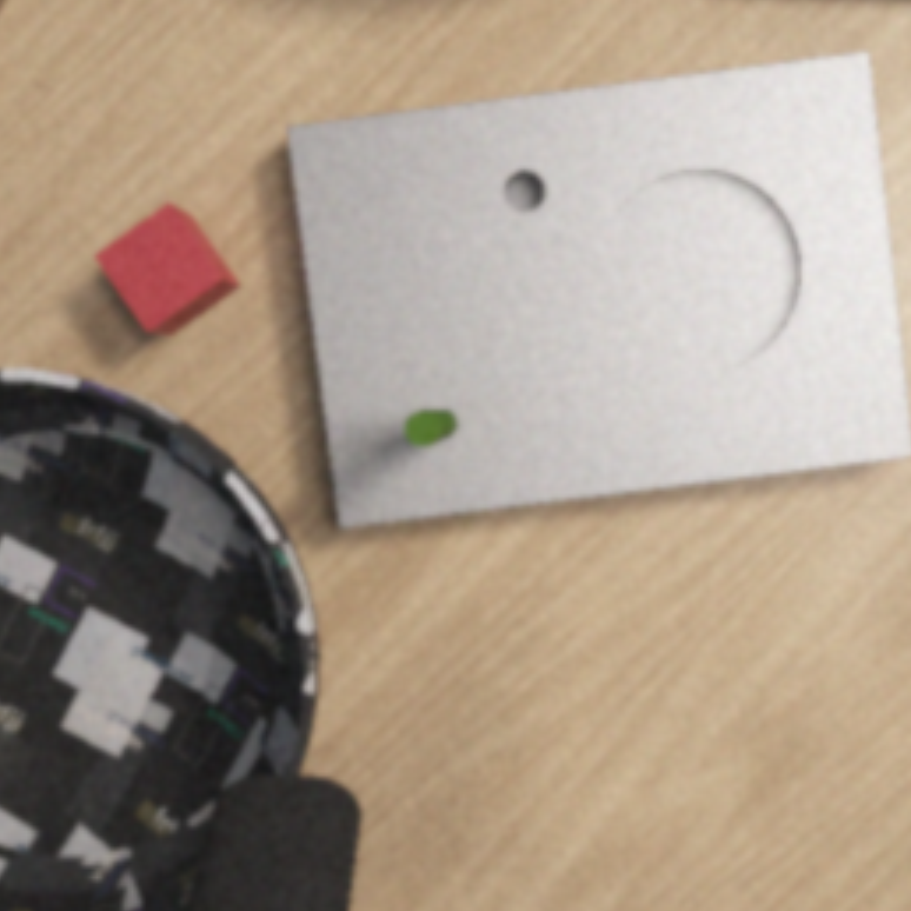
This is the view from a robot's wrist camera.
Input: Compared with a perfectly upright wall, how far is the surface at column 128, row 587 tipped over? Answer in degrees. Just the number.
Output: 90
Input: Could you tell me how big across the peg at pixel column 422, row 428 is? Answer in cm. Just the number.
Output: 0.7
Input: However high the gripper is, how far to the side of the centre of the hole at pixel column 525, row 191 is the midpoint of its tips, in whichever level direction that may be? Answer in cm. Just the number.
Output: 8.8
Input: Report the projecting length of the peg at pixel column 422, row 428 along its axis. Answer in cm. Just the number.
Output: 6.7
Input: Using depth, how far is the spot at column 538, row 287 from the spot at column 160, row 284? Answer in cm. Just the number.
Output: 8.8
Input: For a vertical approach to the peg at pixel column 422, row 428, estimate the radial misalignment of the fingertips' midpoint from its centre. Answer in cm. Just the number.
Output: 5.1
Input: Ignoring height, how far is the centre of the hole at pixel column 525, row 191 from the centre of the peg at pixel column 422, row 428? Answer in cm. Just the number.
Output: 5.8
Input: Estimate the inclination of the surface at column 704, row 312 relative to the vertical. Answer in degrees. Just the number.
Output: 90
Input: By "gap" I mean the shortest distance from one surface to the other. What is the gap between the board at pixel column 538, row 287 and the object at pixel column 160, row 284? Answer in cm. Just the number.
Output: 1.8
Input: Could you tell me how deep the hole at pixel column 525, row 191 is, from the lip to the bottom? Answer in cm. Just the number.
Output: 1.0
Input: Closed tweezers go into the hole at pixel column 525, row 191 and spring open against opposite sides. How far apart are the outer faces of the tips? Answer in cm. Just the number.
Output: 1.0
